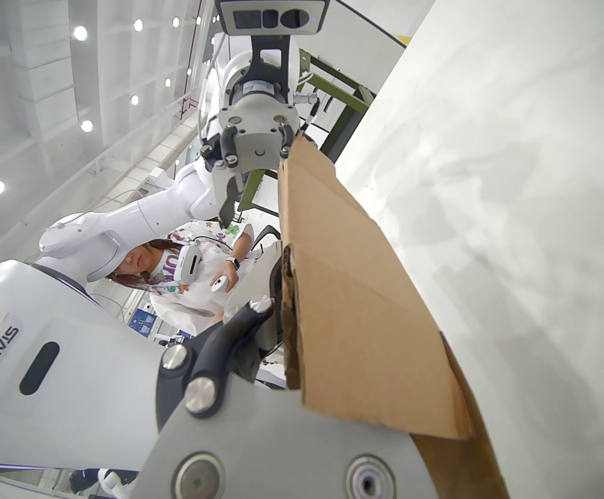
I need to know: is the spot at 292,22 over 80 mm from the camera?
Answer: Yes.
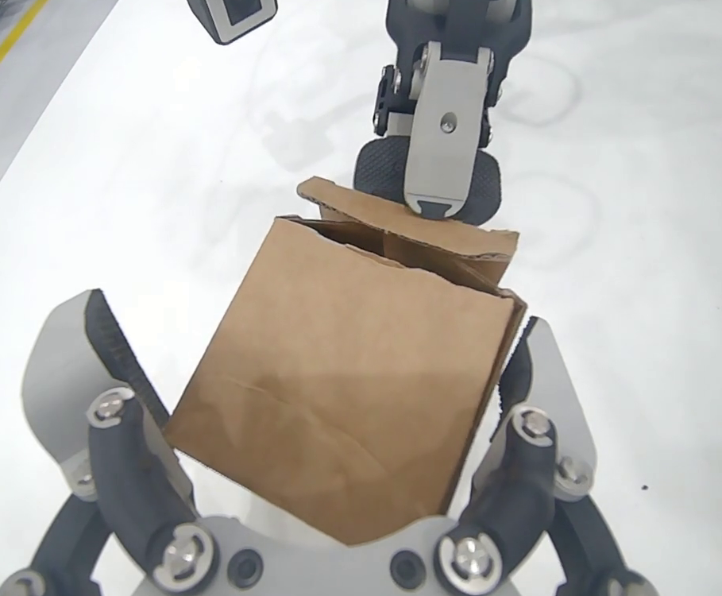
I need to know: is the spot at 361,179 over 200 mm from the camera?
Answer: No.
